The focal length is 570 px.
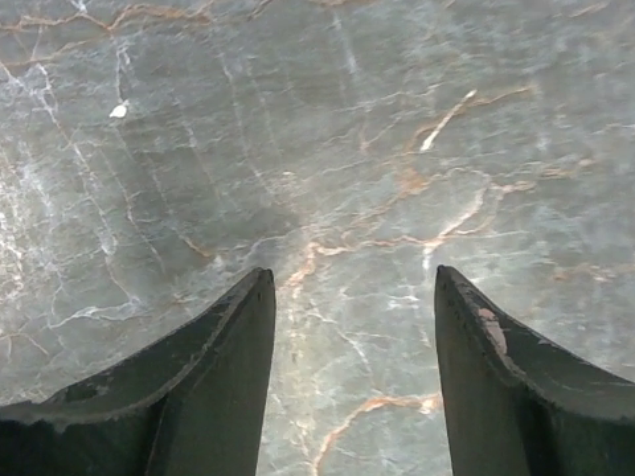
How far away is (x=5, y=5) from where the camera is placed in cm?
17.0

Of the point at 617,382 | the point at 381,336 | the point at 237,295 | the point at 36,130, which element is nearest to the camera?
the point at 617,382

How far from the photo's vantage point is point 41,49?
0.17m

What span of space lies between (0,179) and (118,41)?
0.179ft

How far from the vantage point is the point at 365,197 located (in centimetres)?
21.4

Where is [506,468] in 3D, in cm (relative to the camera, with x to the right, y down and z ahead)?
(2.6, 3.1, 7.7)

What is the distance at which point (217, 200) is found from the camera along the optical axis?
197mm

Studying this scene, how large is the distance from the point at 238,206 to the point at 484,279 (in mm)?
107

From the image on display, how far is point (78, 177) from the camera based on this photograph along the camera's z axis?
0.18m

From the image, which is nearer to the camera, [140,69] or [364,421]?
[140,69]

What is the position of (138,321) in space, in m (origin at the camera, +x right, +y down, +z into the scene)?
(-0.059, 0.028, 0.195)

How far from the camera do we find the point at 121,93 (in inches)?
7.21

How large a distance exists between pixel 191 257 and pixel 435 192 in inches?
3.78

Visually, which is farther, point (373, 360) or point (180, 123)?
point (373, 360)

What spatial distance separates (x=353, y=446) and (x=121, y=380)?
0.529 feet

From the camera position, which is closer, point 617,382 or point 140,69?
point 617,382

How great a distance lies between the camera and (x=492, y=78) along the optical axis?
8.81 inches

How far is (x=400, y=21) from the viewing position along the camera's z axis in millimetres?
208

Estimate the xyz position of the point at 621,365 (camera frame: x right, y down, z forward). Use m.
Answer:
(0.146, 0.062, 0.267)

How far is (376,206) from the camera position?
0.22 meters

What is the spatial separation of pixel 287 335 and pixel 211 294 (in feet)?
0.11

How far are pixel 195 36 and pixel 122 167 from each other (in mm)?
49

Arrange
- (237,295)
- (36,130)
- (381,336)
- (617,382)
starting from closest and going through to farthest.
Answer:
(617,382), (237,295), (36,130), (381,336)
